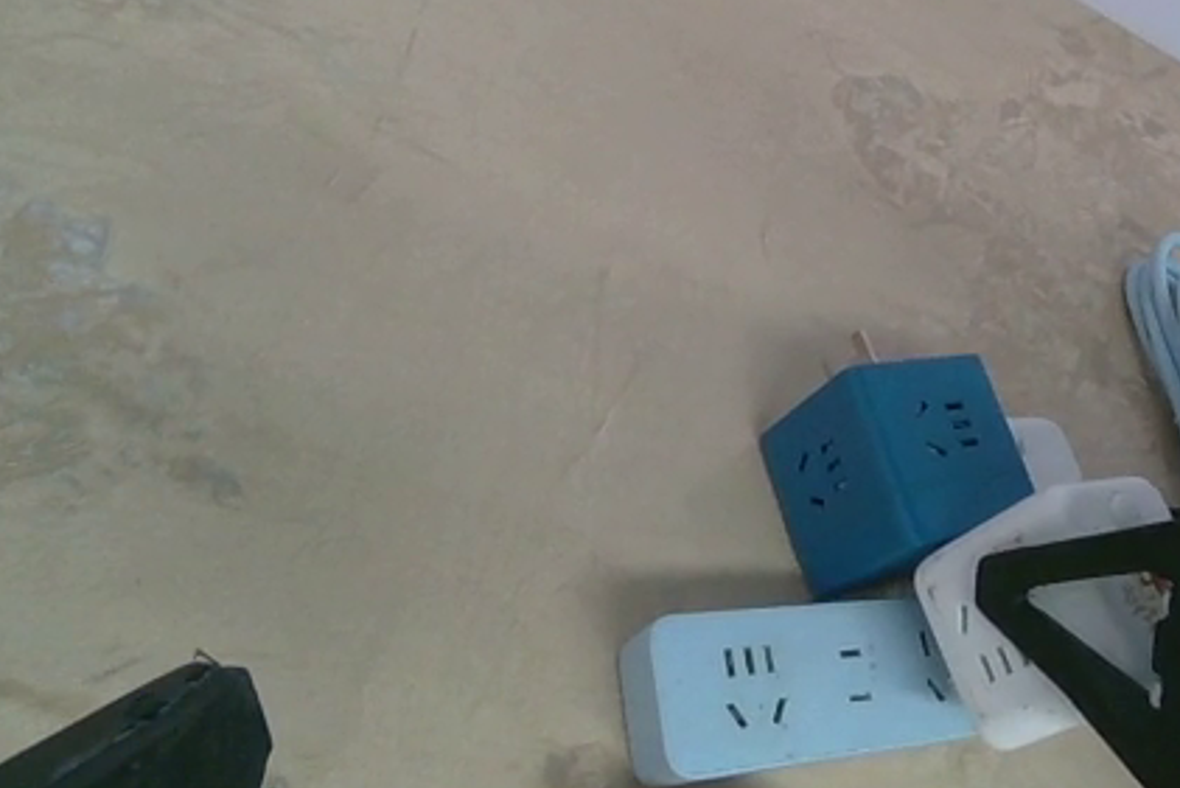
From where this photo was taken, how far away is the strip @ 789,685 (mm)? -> Maybe 309 mm.
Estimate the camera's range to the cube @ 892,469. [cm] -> It's 32.4 cm away.
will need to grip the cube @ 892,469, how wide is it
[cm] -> Around 7.9 cm across.
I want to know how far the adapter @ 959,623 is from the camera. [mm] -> I'd say 306 mm.
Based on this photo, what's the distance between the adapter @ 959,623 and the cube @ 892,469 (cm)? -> Best guess: 4.8 cm.
